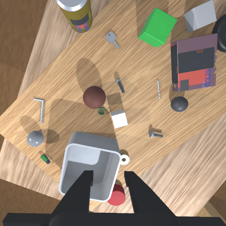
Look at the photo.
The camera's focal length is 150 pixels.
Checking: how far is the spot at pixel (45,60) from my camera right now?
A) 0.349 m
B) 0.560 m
A
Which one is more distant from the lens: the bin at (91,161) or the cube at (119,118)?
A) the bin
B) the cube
A
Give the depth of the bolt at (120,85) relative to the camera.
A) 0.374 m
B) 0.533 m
A
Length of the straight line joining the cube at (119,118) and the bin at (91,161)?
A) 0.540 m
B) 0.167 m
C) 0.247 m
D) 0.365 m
B
